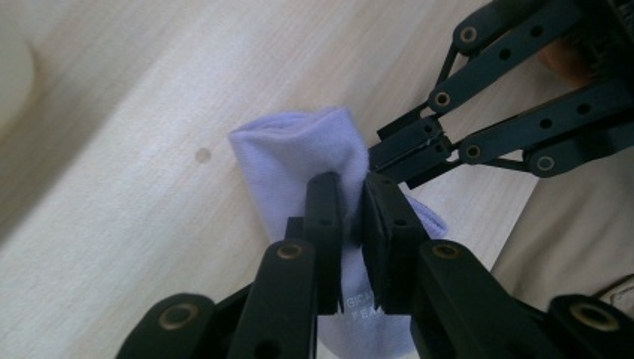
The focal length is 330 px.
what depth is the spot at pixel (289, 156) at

0.098 metres.

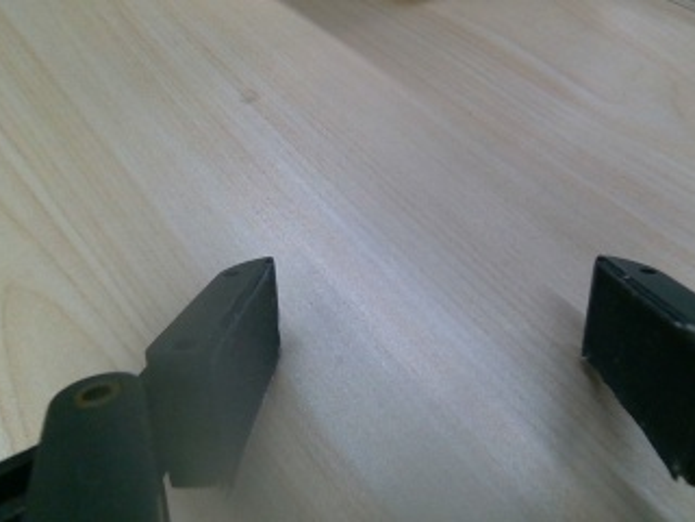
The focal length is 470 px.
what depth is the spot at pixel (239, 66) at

0.158 metres.

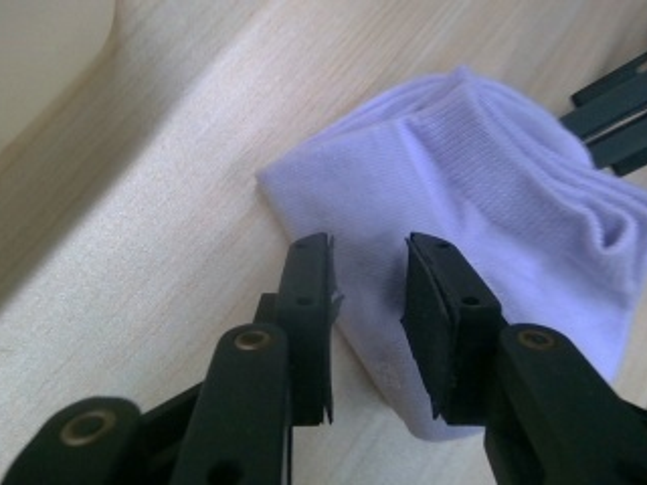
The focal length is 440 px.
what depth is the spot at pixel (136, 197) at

0.121 metres.

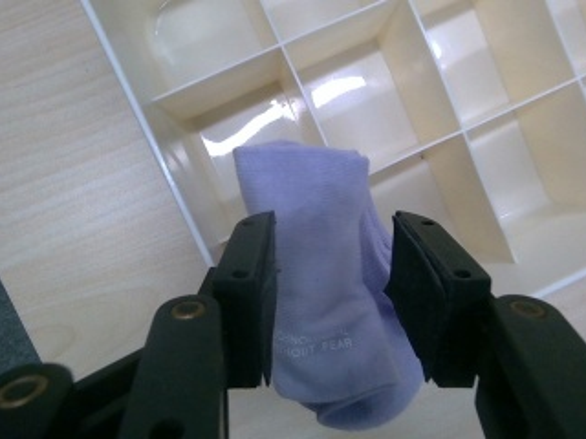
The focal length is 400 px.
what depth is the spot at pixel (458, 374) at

0.079 metres.

